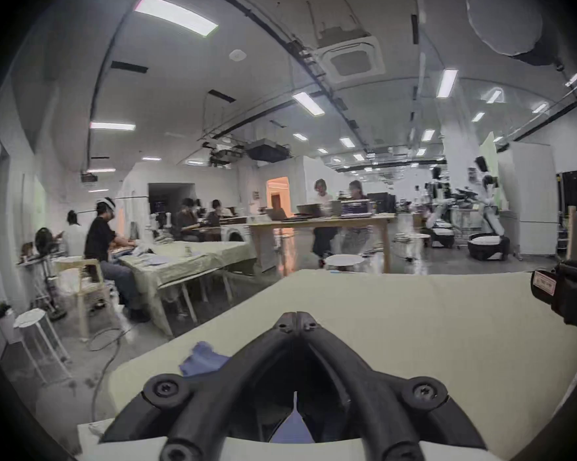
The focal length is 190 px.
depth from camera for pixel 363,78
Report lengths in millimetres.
4279
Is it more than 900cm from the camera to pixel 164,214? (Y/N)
N.
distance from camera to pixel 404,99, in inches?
187.5
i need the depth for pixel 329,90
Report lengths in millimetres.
3668
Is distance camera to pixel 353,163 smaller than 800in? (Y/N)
Y.
